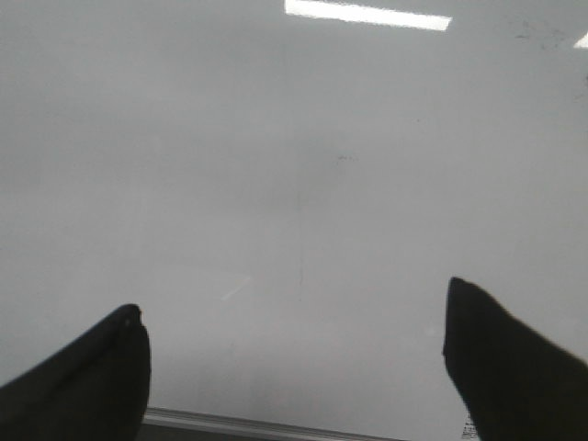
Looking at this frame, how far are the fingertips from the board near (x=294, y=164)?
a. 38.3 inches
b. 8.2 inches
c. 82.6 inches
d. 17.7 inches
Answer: b
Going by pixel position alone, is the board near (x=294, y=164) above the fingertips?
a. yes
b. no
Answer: a
